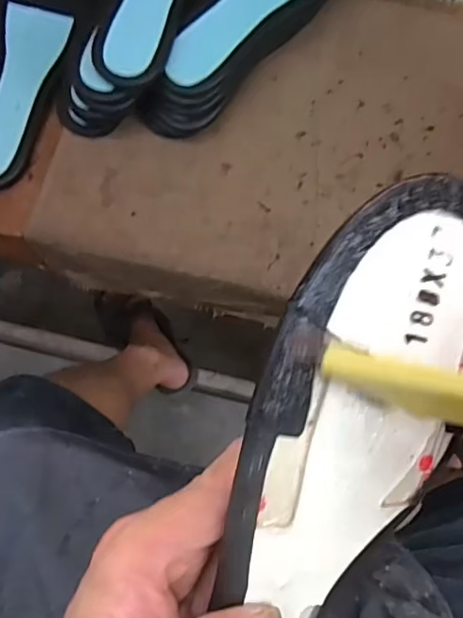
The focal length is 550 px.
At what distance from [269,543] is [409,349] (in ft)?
0.241

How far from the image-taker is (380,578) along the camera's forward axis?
0.496 m

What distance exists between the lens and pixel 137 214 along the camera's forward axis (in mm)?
456

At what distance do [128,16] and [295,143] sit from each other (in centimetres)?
15.1

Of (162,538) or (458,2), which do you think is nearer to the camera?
(162,538)

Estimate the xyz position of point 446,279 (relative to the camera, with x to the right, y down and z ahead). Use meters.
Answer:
(0.065, -0.009, 0.163)

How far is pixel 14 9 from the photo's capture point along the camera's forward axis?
515mm

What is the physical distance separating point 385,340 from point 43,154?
1.302 feet

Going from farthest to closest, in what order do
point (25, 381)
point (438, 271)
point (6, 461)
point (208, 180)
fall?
point (25, 381) > point (6, 461) > point (208, 180) > point (438, 271)

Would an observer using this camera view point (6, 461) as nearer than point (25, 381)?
Yes

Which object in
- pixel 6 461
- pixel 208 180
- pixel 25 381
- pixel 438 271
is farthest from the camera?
pixel 25 381

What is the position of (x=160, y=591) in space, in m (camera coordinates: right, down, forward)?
(-0.023, 0.089, 0.168)

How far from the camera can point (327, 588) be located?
187mm

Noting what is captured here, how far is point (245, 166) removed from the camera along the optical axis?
1.515ft

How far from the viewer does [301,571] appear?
178mm

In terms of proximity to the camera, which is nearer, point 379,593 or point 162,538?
point 162,538

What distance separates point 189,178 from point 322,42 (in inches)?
6.62

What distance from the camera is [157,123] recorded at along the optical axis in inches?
18.57

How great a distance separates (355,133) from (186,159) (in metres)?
0.141

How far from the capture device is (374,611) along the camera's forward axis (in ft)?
1.509

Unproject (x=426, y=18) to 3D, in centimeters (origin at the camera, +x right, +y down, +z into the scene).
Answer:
(17.1, -25.0, 49.8)

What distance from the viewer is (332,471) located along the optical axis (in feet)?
0.528

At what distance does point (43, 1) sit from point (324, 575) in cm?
52.1
